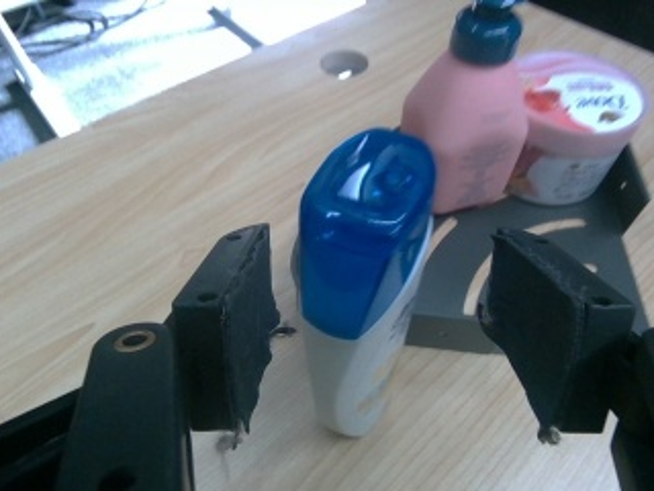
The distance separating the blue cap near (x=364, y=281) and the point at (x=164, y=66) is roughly 1650 mm.
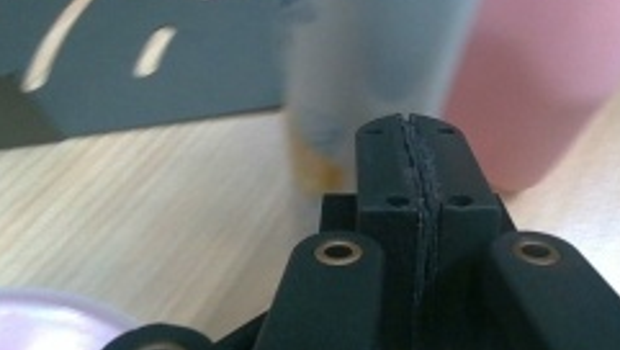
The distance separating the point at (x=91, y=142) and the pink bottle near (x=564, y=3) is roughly 164 mm.
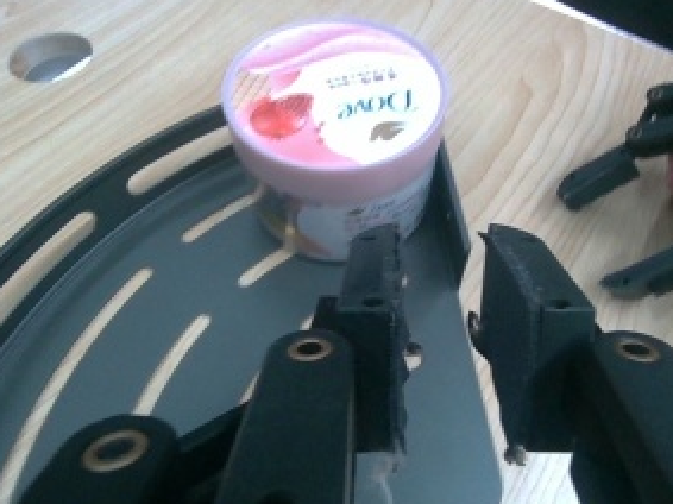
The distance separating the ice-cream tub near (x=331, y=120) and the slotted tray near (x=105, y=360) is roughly 144 mm.
